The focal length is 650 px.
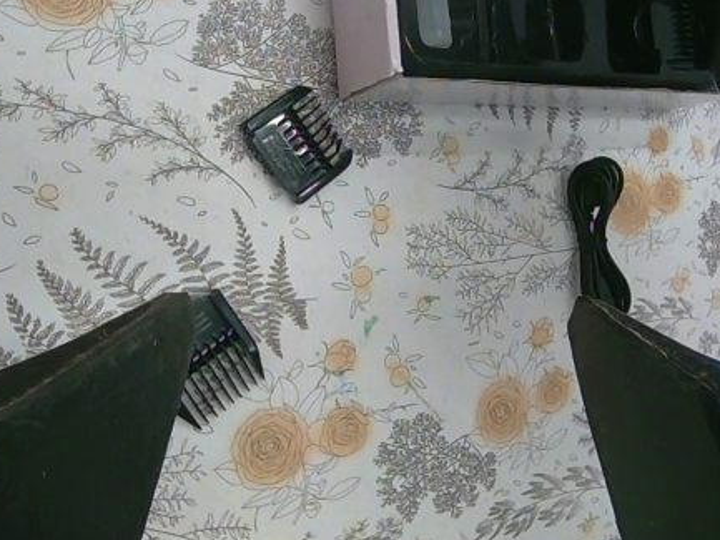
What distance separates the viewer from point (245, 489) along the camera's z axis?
329mm

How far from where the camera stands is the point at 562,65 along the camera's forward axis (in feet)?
1.131

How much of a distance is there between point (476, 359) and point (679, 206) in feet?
0.686

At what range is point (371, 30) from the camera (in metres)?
0.295

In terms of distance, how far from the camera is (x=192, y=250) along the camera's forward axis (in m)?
0.313

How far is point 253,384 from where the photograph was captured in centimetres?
32.7

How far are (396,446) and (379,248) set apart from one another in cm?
11.0

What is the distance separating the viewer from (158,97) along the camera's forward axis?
30.3 cm

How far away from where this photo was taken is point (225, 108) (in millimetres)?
317

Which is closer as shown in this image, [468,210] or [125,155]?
[125,155]

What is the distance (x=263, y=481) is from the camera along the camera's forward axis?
1.092 feet

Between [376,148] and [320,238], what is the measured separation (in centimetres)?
6.0

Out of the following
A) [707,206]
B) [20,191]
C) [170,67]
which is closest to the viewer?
[20,191]

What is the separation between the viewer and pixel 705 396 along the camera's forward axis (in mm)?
88

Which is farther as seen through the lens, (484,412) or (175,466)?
(484,412)

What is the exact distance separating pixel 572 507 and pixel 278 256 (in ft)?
0.856

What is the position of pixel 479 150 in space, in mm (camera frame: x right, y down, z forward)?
(72, -72, 385)

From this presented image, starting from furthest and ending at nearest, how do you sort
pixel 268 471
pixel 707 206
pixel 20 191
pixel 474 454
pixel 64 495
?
1. pixel 707 206
2. pixel 474 454
3. pixel 268 471
4. pixel 20 191
5. pixel 64 495

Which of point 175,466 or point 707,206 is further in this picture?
point 707,206

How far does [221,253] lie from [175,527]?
0.130 meters

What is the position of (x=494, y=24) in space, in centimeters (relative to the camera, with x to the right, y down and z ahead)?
(6.9, -12.6, 32.5)

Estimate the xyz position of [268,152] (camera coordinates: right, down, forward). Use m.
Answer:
(-0.044, -0.058, 0.318)

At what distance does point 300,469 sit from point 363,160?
16.5cm
